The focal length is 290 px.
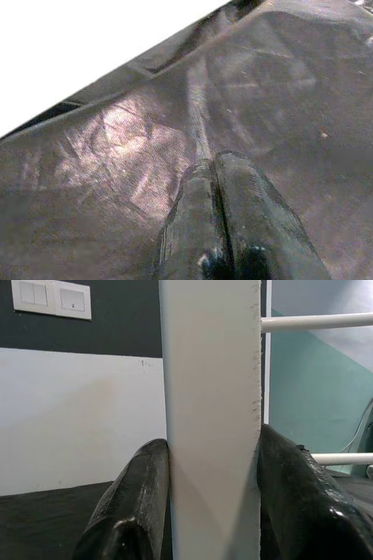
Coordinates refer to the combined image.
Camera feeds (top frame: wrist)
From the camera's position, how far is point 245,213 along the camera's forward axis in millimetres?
62

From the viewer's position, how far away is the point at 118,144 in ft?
0.41

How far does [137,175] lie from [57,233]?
0.04m

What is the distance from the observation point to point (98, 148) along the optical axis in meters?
0.12

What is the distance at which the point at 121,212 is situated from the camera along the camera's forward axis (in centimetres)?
11.3

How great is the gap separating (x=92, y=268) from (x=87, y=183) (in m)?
0.03

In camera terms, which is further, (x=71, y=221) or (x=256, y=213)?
(x=71, y=221)

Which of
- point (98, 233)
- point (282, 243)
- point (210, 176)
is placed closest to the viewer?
point (282, 243)

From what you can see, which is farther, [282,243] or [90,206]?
[90,206]

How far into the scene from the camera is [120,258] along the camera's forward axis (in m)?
0.10

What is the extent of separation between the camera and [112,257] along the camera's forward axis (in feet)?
0.34

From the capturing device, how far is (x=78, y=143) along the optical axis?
0.12 metres

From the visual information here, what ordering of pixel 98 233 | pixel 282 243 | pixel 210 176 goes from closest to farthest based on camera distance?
pixel 282 243
pixel 210 176
pixel 98 233

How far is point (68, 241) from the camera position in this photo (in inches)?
4.27

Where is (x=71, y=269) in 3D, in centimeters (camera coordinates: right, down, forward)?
(-4.0, 4.5, 10.2)

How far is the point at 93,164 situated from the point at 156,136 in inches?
1.14

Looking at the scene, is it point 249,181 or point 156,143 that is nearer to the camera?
point 249,181

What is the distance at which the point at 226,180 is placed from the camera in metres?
0.07

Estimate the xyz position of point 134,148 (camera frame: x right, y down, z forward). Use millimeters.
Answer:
(-22, 4, 126)

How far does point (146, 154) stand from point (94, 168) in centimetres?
2.2

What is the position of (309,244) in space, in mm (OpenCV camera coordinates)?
(26, 22, 61)
